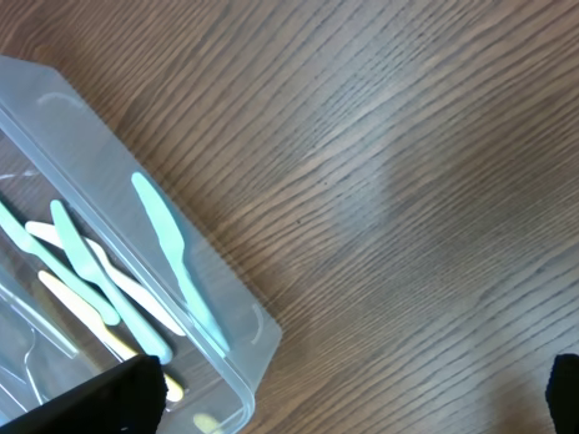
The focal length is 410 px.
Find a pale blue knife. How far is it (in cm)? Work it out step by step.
Pixel: (167, 230)
Edge pixels: (142, 174), (216, 342)
Size in pixels = √((216 - 142)² + (342 - 174)²) = 184 px
Actual size ≈ 15.5 cm
Depth = focal length × actual size / size in pixels = 410 × 15.5 / 184 = 34.5 cm
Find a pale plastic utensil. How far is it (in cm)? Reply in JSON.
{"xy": [43, 230], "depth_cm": 35.9}
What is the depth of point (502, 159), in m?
0.286
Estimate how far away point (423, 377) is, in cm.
34.0
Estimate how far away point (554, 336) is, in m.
0.311
